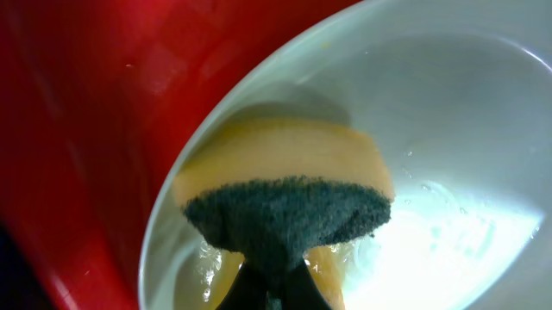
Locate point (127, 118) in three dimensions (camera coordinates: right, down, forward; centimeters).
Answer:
(-4.2, -1.0, 7.8)

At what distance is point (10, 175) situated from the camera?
76 millimetres

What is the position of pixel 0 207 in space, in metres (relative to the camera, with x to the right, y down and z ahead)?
(-0.078, 0.015, 0.078)

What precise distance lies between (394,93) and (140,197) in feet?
0.280

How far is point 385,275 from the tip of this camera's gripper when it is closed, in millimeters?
56

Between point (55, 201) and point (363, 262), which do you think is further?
point (363, 262)

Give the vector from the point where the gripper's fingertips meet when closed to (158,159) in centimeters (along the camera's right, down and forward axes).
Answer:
(-3.4, -3.3, -1.3)

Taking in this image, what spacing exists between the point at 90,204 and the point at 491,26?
137 mm

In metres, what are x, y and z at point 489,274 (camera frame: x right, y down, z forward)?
(0.102, 0.057, 0.134)

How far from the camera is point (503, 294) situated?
0.457ft

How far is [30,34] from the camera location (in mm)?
67

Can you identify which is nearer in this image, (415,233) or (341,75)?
(341,75)

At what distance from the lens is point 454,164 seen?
10.4 centimetres

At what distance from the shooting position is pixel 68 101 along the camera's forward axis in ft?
0.241

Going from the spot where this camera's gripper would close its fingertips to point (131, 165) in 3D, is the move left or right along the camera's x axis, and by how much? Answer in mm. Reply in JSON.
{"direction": "left", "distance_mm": 42}

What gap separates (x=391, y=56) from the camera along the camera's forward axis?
0.276 ft

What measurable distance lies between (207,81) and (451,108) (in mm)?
80

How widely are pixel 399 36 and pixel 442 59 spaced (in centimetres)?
1.8

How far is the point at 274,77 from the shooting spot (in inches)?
3.16

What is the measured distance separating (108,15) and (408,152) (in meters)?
0.099

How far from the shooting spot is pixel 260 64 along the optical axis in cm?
7.7

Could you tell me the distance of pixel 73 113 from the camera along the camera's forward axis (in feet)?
0.245

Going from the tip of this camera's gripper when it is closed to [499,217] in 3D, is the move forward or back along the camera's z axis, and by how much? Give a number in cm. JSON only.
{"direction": "forward", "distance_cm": 2.5}

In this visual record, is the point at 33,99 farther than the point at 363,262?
No

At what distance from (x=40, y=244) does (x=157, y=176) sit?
0.041 m
